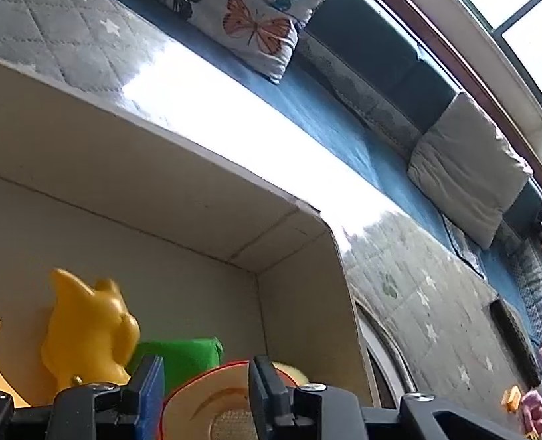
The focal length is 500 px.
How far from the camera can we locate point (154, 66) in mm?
420

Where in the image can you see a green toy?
[182,353]

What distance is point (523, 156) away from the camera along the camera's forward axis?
8.167 ft

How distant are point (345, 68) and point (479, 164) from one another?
0.714m

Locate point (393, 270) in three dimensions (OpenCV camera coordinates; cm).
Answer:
(13.4, 5.3, 52.5)

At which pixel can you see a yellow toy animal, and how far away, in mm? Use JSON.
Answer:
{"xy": [86, 332], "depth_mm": 185}

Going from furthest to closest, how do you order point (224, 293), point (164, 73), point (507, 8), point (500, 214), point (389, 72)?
point (507, 8)
point (500, 214)
point (389, 72)
point (164, 73)
point (224, 293)

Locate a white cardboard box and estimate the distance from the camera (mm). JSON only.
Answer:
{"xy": [46, 172], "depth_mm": 236}

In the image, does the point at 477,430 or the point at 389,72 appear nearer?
the point at 477,430

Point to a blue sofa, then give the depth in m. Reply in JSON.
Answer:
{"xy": [371, 93], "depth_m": 1.891}

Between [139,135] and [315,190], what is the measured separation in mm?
286

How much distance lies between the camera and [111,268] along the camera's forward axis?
25.5 centimetres

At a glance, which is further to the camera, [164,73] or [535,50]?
[535,50]

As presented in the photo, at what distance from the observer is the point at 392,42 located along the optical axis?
5.856 feet

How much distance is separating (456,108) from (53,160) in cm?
196.5

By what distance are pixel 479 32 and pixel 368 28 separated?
1.063m

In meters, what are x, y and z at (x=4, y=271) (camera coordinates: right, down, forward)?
(-0.124, 0.023, 0.206)

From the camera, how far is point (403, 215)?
64.0 cm

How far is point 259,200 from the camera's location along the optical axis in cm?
28.4

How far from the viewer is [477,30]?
94.30 inches

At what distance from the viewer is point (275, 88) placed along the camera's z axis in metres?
1.484
